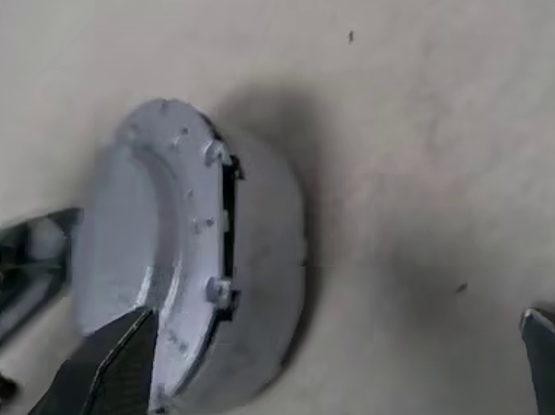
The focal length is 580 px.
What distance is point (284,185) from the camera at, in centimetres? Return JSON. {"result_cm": 14.4}
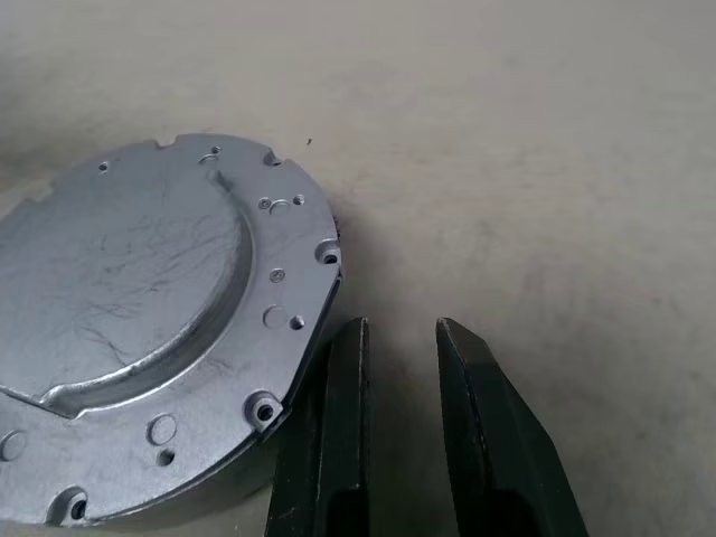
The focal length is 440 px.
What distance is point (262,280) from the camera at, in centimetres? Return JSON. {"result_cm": 8.5}
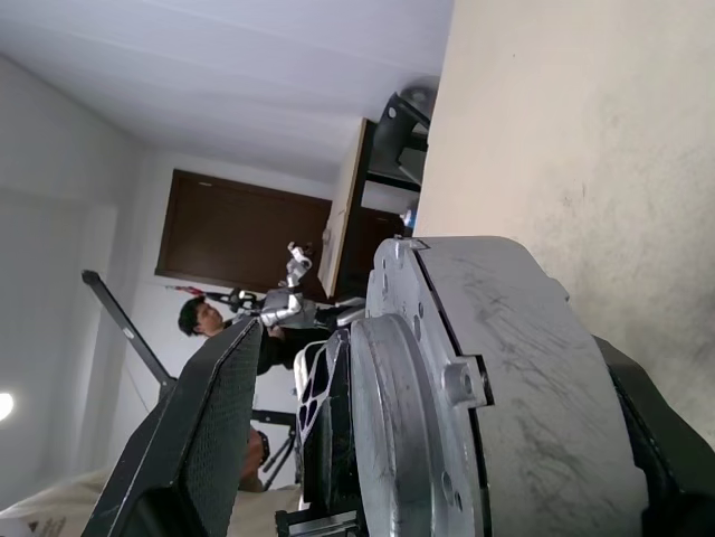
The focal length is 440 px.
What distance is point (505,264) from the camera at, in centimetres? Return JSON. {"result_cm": 8.2}
